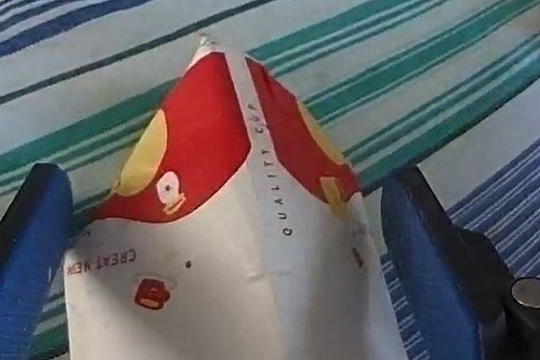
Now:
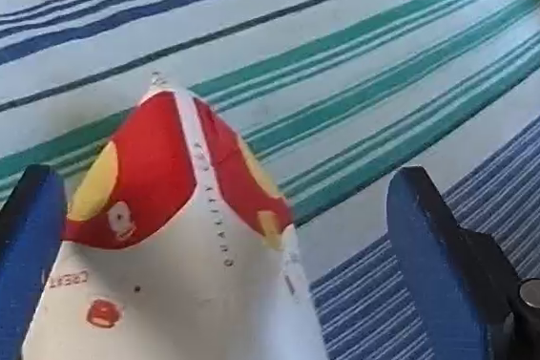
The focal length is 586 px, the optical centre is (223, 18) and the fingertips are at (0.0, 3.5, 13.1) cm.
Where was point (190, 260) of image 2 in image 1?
[245, 230]
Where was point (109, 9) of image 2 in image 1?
out of view
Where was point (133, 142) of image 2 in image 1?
[182, 109]
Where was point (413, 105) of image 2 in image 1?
[478, 65]
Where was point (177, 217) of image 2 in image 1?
[230, 184]
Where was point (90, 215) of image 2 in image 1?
[137, 188]
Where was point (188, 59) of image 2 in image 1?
[240, 24]
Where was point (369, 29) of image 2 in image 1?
out of view
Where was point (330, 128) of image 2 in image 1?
[393, 91]
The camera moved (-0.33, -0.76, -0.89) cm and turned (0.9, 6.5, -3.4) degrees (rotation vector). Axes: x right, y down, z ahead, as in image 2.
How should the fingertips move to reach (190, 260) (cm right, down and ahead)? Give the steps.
Same point in image 1: (245, 230)
Lens distortion: too large to triangulate
Estimated depth ≈ 10.7 cm
Right of the camera ≈ -0.6 cm
Down from the camera ≈ 4.7 cm
Offset = (right, down, depth) − fingertips = (-0.6, 4.7, 10.7) − (0.0, 3.5, 13.1) = (-0.6, 1.2, -2.4) cm
Is that point where the fingertips would close? maybe
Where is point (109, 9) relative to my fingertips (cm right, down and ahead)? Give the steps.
Same point in image 1: out of view, so can't triangulate
Estimated depth ≈ 16.5 cm
Right of the camera = (x − centre x) × depth / focal length = (109 − 223) × 16.5 / 586 = -3.2 cm
Down from the camera = (y − centre y) × depth / focal length = (9 − 18) × 16.5 / 586 = -0.3 cm
Offset = (right, down, depth) − fingertips = (-3.2, -0.3, 16.5) − (0.0, 3.5, 13.1) = (-3.2, -3.8, 3.4) cm
Is that point where the fingertips would close? no
